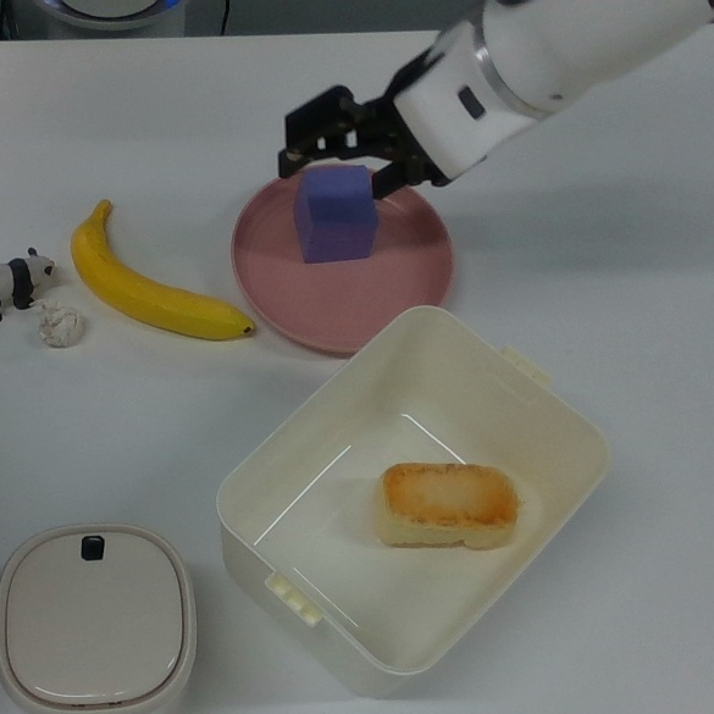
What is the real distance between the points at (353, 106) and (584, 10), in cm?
18.6
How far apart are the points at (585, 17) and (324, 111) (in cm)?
20.1
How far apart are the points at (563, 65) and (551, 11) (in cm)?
3.3
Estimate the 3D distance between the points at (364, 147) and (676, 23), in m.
0.24
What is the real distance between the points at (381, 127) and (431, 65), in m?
0.10
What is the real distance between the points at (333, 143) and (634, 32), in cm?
24.0
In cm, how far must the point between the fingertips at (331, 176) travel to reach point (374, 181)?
4.3
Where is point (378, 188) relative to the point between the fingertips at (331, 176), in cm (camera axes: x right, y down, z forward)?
4.1, 0.6, 1.5
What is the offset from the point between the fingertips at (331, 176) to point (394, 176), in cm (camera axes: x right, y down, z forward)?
5.0, 0.0, -0.2
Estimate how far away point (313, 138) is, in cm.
77.7
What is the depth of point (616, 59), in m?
0.62
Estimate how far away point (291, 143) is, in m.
0.79
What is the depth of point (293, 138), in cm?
78.5
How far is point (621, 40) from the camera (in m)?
0.61
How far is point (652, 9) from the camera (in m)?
0.59
